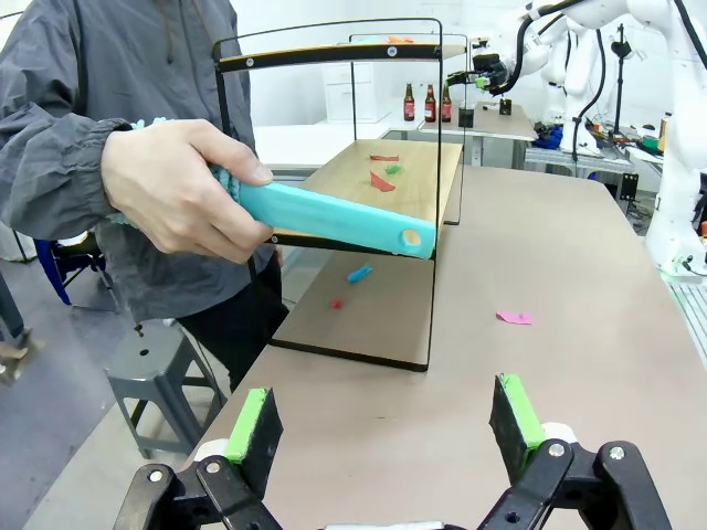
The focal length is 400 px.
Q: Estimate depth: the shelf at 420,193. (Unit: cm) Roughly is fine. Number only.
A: 48
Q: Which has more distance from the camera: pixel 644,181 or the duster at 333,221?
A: pixel 644,181
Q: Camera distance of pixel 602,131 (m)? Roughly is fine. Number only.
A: 2.18
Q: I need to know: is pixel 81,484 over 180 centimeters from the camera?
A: nope
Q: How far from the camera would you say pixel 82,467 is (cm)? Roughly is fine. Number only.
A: 112
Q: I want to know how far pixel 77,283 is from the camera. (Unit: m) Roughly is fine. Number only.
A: 2.13
